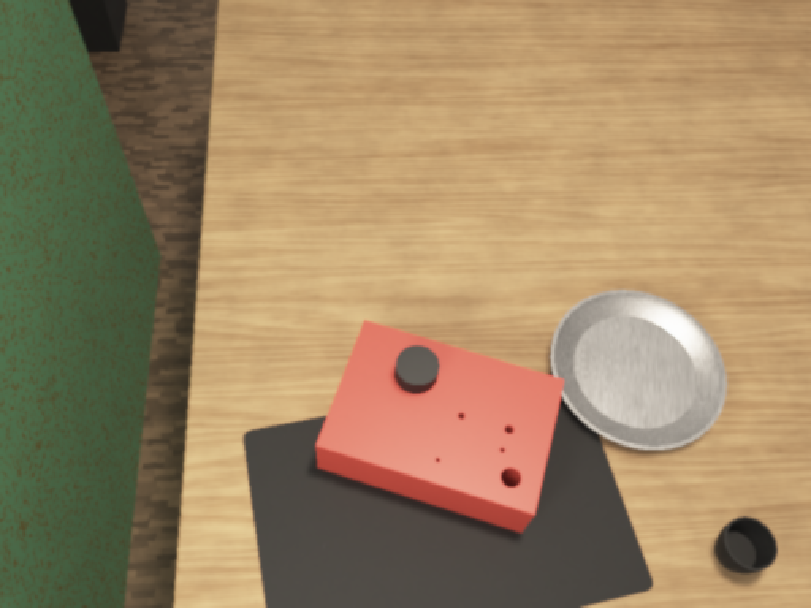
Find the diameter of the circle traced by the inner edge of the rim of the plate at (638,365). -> approximately 0.178 m
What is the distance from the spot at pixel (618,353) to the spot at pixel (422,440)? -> approximately 0.257 m
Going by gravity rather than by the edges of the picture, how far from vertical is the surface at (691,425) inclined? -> approximately 66 deg
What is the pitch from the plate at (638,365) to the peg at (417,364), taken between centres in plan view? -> approximately 0.241 m
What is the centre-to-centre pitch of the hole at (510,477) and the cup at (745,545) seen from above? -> approximately 0.226 m
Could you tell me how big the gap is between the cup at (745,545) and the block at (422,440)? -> approximately 0.173 m
